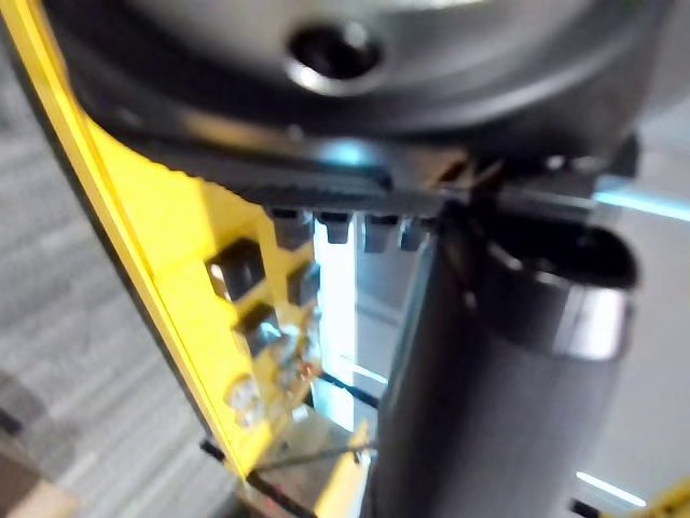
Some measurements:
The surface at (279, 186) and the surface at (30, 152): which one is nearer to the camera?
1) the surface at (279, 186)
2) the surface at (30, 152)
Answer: 1
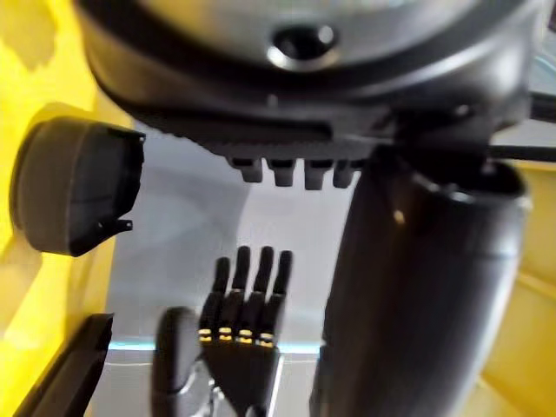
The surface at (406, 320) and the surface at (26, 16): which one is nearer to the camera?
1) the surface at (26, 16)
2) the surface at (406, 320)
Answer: 2
